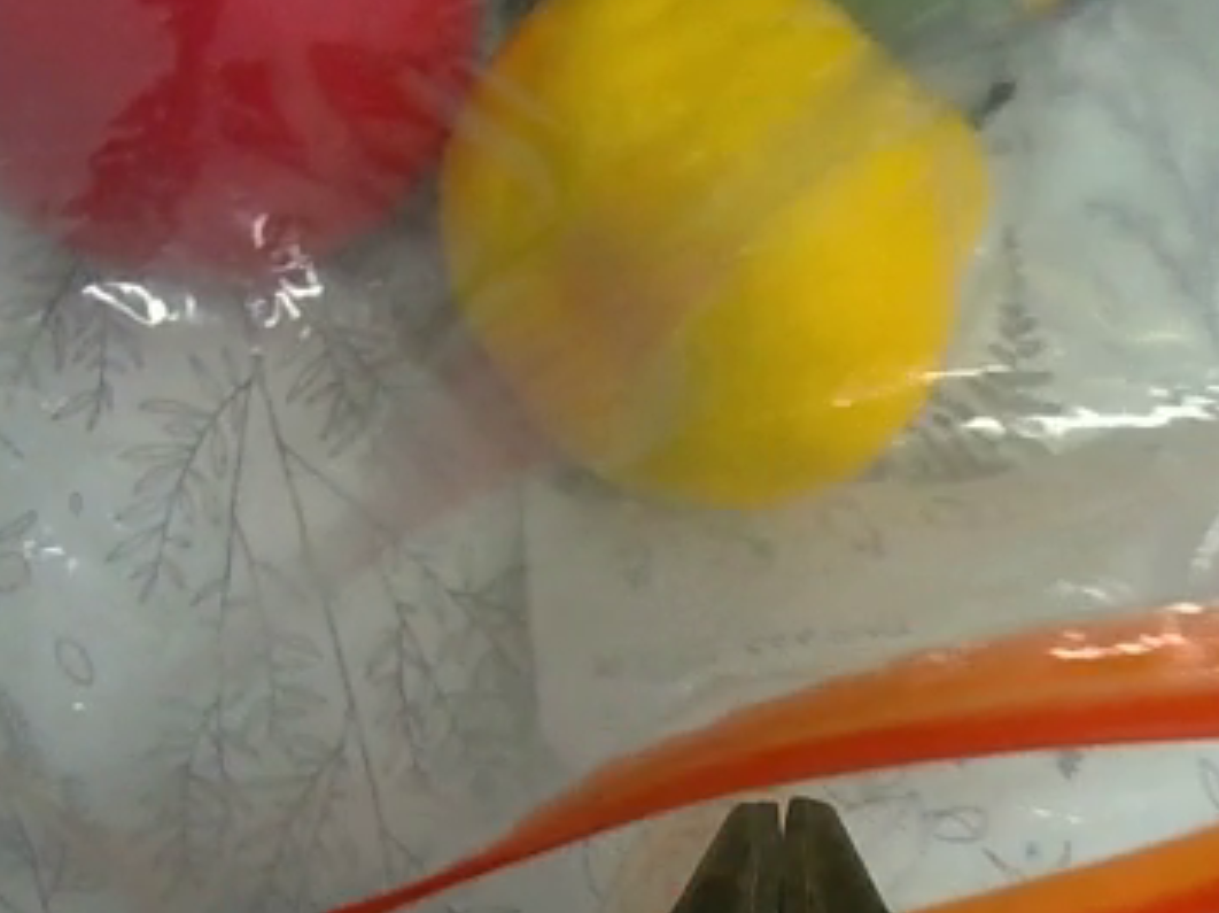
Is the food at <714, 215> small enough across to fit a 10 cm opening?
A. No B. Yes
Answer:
B. Yes
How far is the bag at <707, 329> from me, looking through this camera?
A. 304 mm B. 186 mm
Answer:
B. 186 mm
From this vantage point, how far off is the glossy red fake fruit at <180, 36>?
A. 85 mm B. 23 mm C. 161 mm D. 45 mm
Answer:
C. 161 mm
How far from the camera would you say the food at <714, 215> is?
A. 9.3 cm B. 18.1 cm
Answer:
B. 18.1 cm
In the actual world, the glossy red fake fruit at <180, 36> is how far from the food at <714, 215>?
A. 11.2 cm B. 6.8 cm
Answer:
B. 6.8 cm
